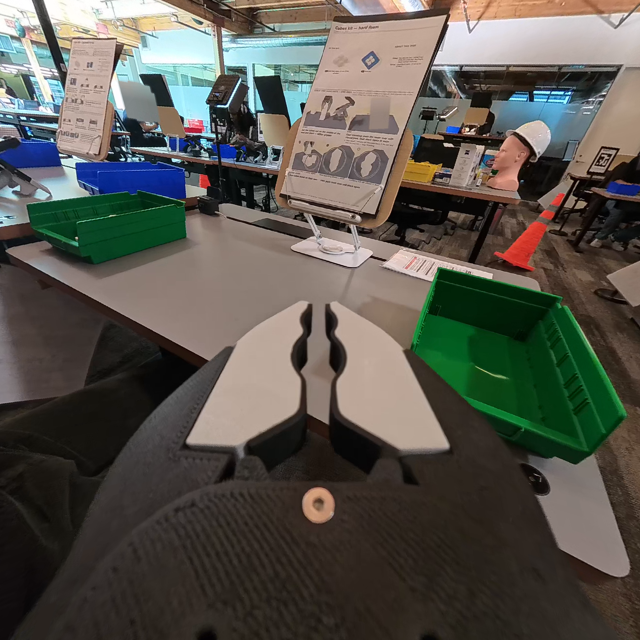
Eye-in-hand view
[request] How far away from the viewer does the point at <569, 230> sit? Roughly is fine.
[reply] 425 cm
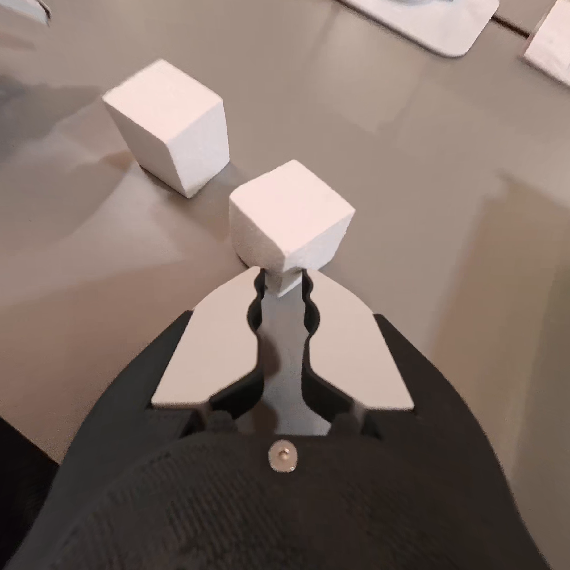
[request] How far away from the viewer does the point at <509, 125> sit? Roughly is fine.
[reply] 25 cm
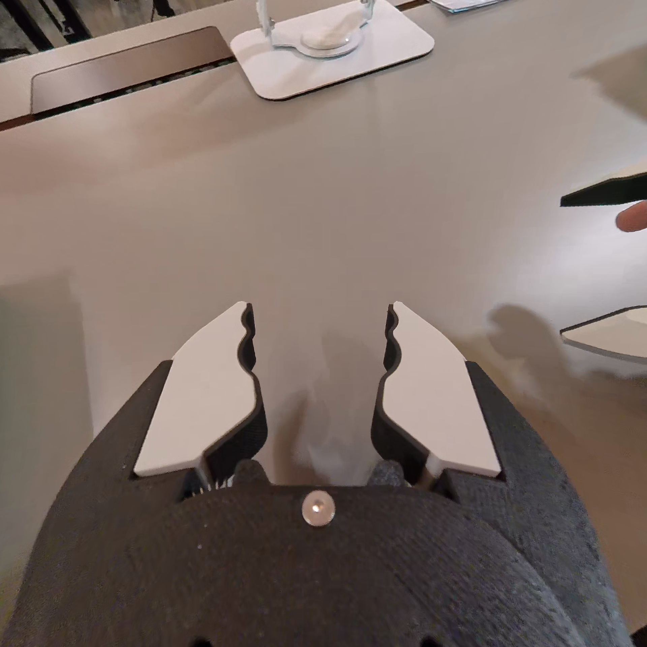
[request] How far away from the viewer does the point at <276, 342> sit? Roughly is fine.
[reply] 19 cm
